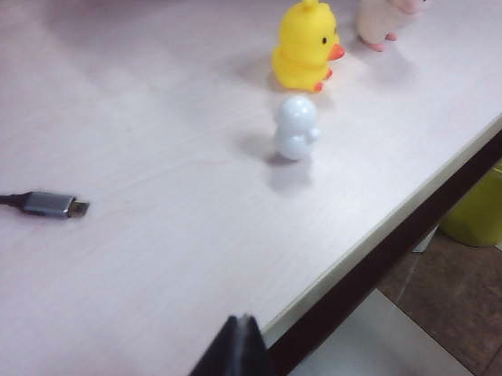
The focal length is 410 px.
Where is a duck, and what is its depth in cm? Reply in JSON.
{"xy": [308, 44], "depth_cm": 22.9}
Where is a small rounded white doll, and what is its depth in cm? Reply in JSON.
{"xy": [296, 132], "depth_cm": 20.6}
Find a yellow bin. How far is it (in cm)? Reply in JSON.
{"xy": [500, 201], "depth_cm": 85.6}
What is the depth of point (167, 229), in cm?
19.6
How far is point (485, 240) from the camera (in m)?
0.976
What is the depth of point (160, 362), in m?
0.158
